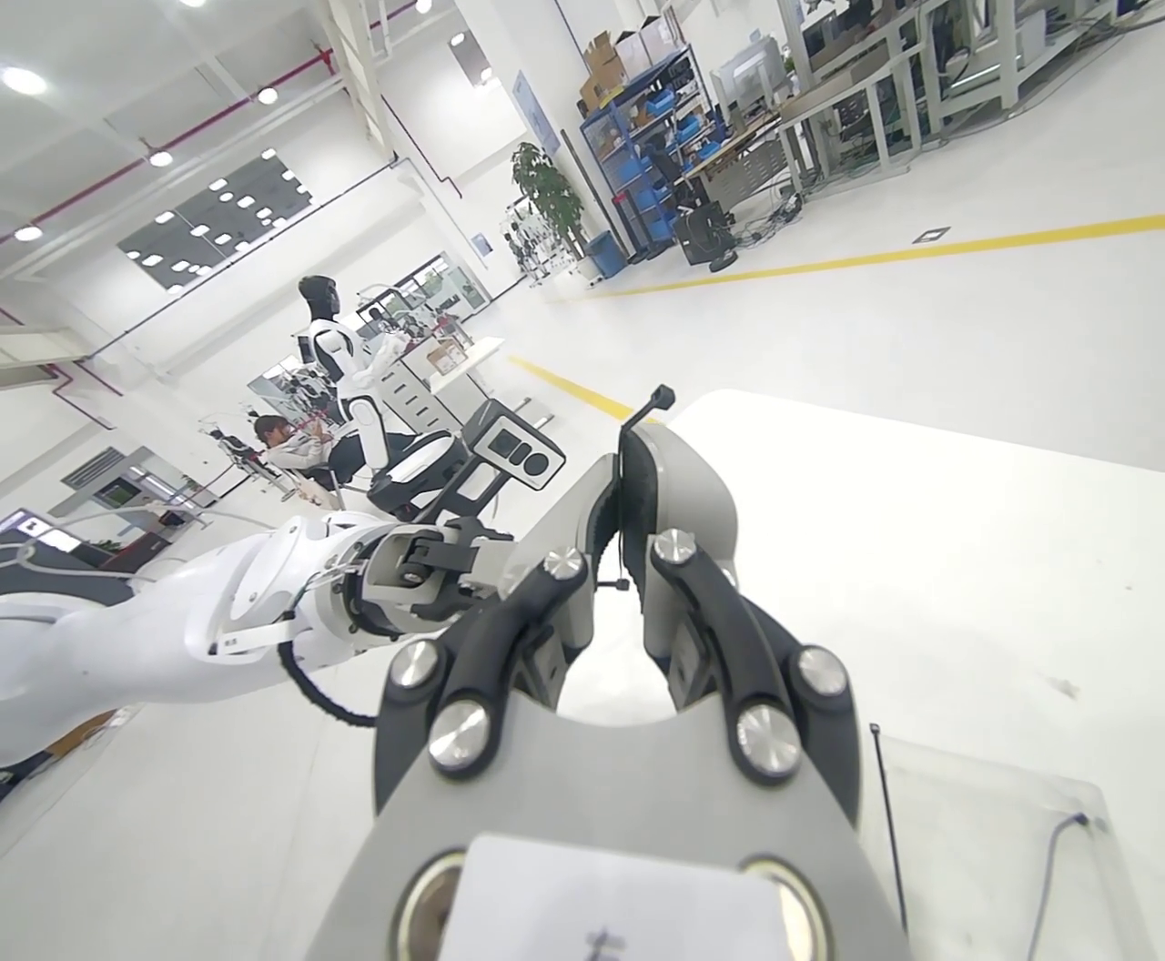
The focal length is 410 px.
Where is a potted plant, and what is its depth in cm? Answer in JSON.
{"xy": [540, 181], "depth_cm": 496.4}
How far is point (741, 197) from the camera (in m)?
3.69
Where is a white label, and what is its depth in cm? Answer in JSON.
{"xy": [528, 899], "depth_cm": 4.2}
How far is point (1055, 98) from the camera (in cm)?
239.4
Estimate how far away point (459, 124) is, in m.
5.64
